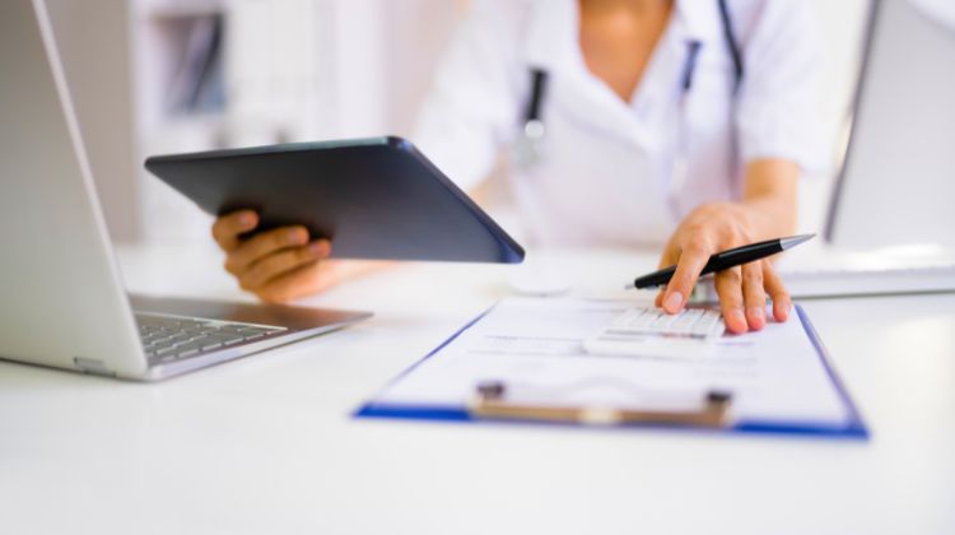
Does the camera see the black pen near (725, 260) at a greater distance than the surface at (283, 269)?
No.

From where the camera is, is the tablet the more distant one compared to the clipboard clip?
Yes.

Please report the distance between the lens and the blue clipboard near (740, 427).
38.1cm.

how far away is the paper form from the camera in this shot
42.6cm.

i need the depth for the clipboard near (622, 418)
39.1cm.

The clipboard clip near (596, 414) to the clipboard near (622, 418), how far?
1.2cm.

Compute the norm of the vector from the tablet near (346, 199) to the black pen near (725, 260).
26.0cm.

